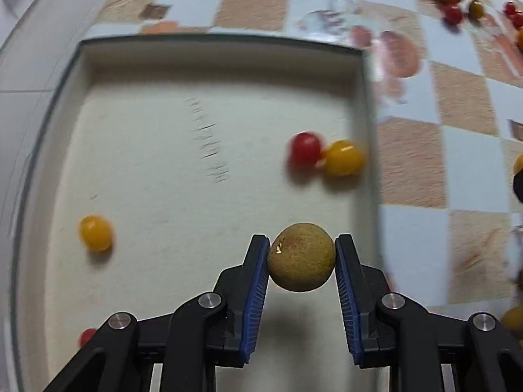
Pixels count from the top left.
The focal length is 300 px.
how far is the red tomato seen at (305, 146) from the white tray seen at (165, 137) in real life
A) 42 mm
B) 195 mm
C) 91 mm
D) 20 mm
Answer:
C
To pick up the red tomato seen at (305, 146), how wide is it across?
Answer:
18 mm
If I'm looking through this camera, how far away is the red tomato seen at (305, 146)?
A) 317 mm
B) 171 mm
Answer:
B
